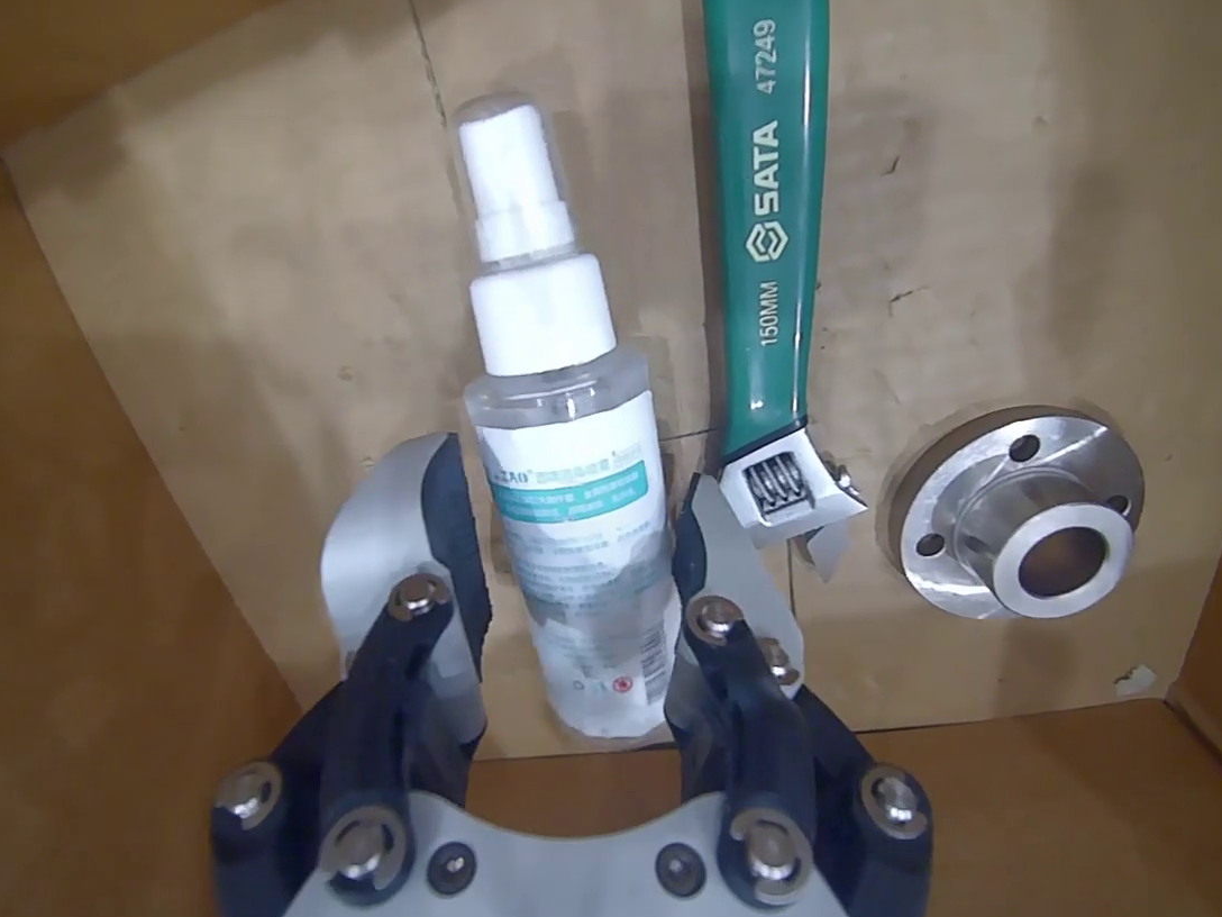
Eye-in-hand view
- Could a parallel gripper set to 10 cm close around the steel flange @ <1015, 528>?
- Yes.
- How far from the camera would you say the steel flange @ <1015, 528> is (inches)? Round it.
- 4 in.
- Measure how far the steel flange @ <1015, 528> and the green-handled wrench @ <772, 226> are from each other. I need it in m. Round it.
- 0.08 m.
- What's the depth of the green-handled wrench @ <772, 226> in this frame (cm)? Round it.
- 10 cm.
